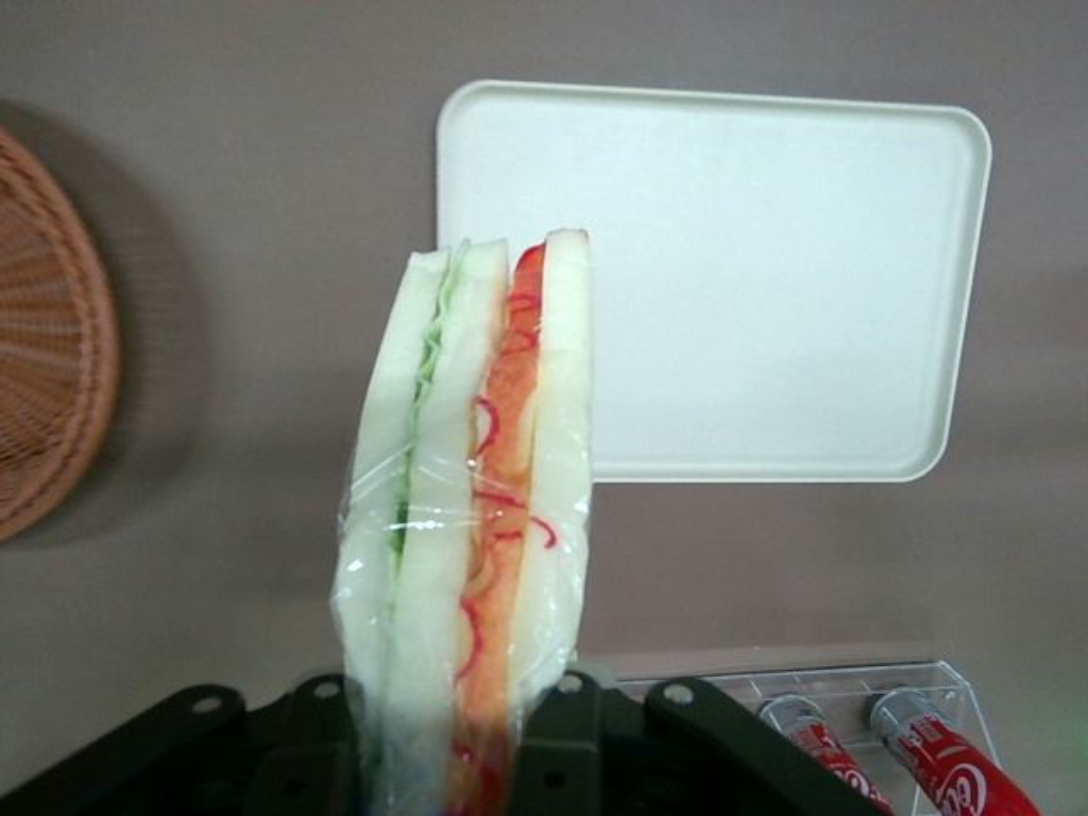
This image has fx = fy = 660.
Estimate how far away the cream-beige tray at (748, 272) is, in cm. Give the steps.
Real span ~ 27.3 cm
Opposite edges: (694, 482), (717, 93)
Span in pixels = sqrt((717 - 694)**2 + (482 - 93)**2) = 390 px
Depth = focal length * real span / span in pixels = 660 * 27.3 / 390 = 46.2 cm
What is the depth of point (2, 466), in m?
0.44
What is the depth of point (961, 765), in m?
0.47
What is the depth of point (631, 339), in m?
0.47
